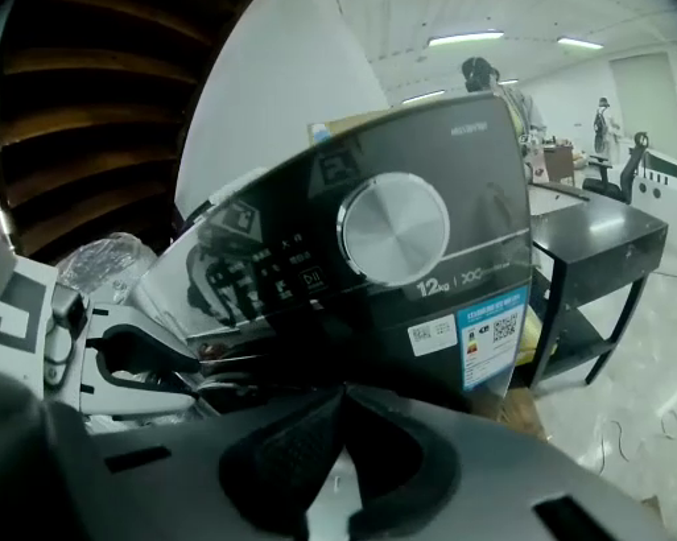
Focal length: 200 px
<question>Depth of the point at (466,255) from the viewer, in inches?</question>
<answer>4.7 inches</answer>
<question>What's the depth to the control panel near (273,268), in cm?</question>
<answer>14.1 centimetres</answer>
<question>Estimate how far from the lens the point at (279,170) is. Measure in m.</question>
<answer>0.114 metres</answer>
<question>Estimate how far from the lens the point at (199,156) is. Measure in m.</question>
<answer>1.223 metres</answer>
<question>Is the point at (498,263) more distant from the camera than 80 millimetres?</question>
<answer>Yes</answer>
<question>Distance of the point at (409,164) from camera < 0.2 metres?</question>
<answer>Yes</answer>
